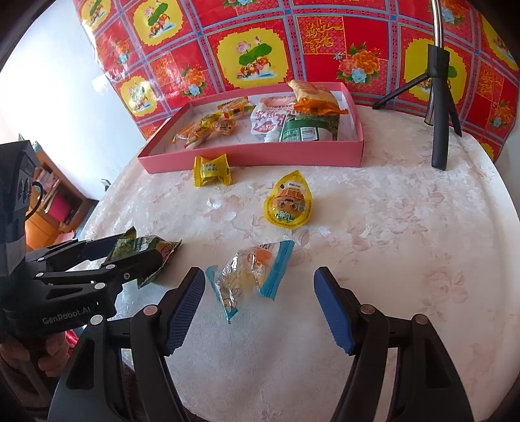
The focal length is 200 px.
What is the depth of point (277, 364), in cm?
10.2
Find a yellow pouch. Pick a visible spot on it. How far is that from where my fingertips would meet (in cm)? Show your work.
Where the fingertips would meet: at (262, 272), depth: about 12.9 cm
Yellow pouch: at (289, 203), depth: about 14.7 cm
Ahead = object depth - fingertip depth = 14.7 - 12.9 = 1.8 cm
Right of the fingertips: about 2.0 cm
Down from the fingertips: about -4.7 cm
Total distance = sqrt(ahead^2 + right^2 + down^2) = sqrt(1.8^2 + 2.0^2 + (-4.7)^2) = 5.4 cm
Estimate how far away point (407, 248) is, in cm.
12.2
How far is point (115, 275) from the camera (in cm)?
9.9
